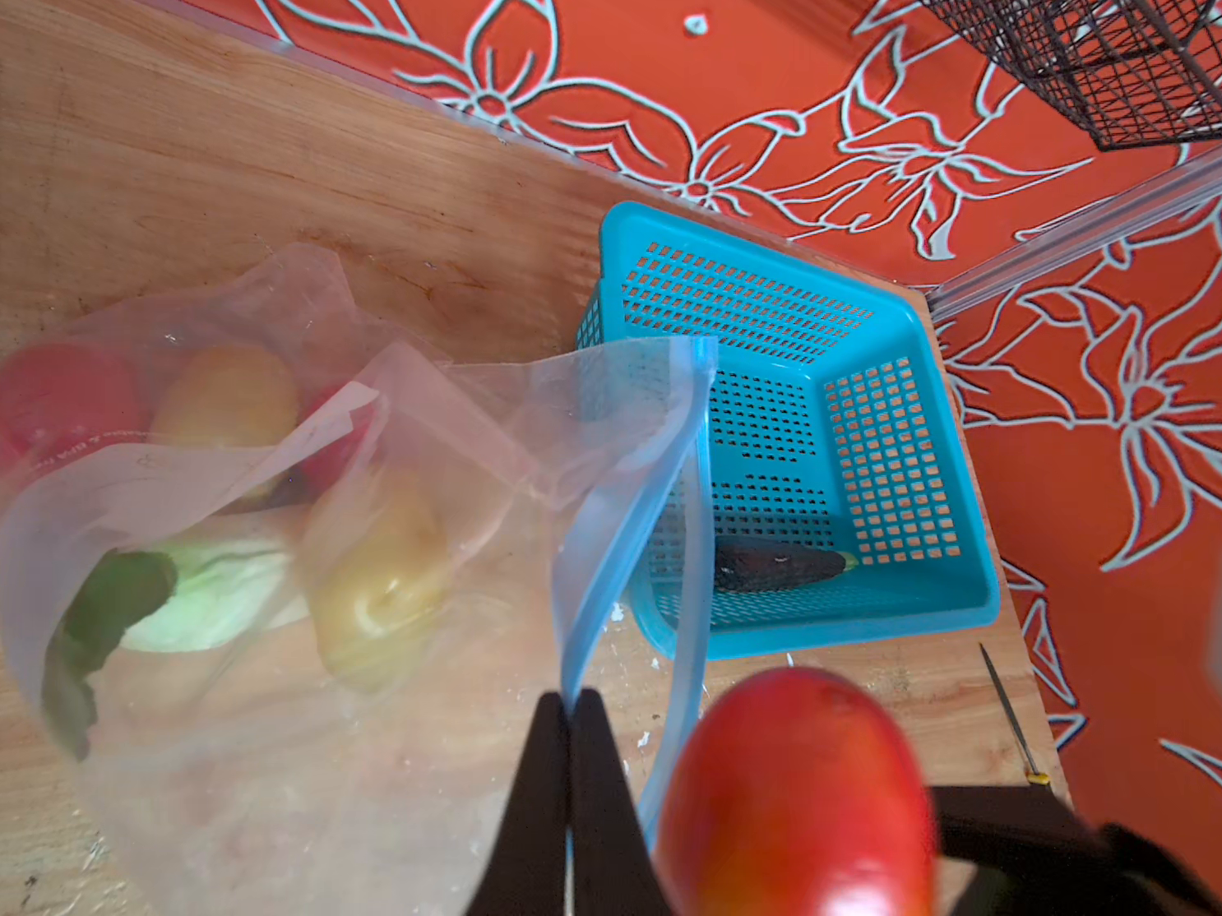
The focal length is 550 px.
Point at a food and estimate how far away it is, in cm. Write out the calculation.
Pixel: (795, 811)
Edges: (668, 791), (926, 791)
Apparent size = 926 - 668 = 258 px
Real size: about 4.4 cm
Depth = focal length * real size / apparent size = 550 * 4.4 / 258 = 9.4 cm
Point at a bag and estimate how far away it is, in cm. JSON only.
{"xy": [297, 540], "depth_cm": 23.5}
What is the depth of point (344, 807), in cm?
28.1
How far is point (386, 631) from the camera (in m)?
0.230
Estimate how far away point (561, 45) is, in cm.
43.7
